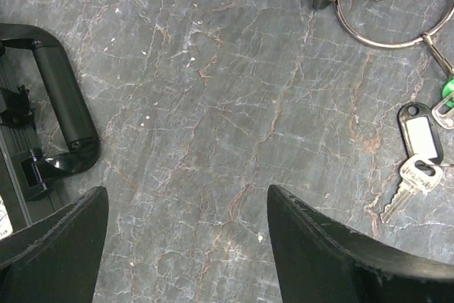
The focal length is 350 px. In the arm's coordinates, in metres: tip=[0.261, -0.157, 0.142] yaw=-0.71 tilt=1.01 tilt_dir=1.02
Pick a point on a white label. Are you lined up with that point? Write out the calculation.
White label: at (416, 124)
Spot straight below the gripper: (229, 191)
Gap right in the image ≈ 0.134 m
Gap up in the image ≈ 0.047 m
Image right, in the arm's axes = (cos(yaw), sin(yaw)) = (cos(-0.71), sin(-0.71)) = (0.758, -0.652)
Image up, in the arm's axes = (-sin(yaw), cos(yaw)) = (0.652, 0.758)
Move = gap right · image right + gap up · image up = 0.134 · (0.758, -0.652) + 0.047 · (0.652, 0.758) = (0.132, -0.052) m
Target = tip + move = (0.261, -0.157) + (0.132, -0.052) = (0.393, -0.209) m
Length of the move = √(0.132² + (-0.052)²) = 0.142 m
Lined up (within 0.02 m)? 0.142 ≥ 0.02, so no
